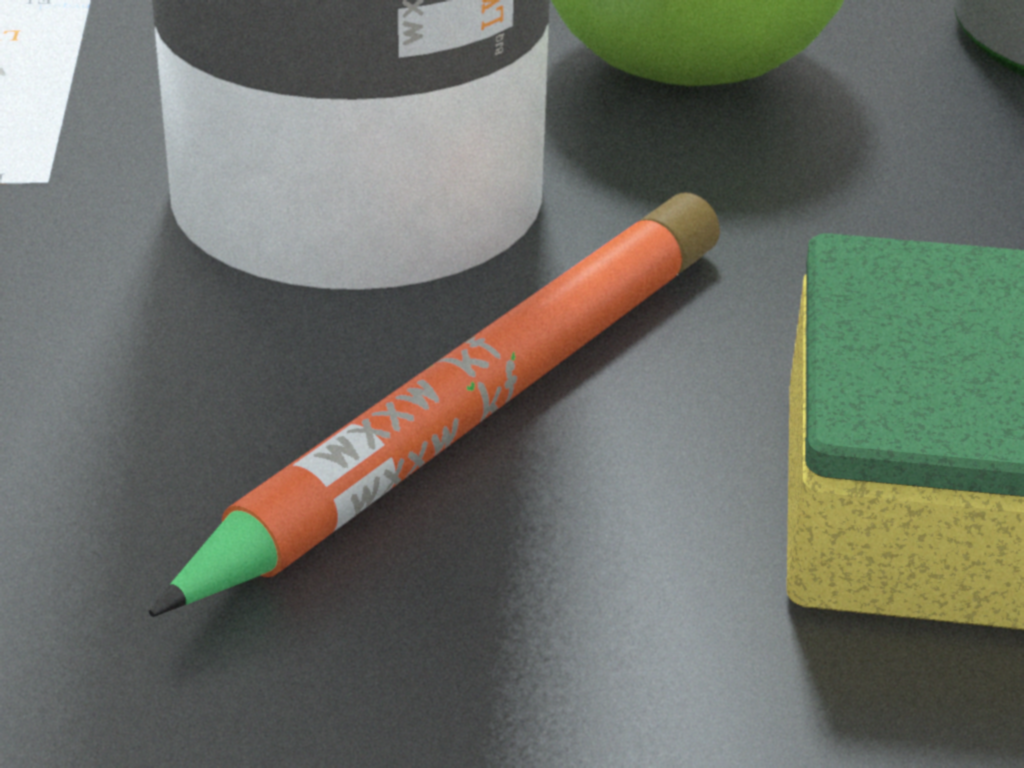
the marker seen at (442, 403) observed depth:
31.6cm
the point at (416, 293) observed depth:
36.3cm
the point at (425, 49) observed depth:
33.7cm
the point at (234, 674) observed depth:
27.9cm
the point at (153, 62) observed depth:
43.8cm
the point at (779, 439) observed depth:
32.8cm
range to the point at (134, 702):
27.4cm
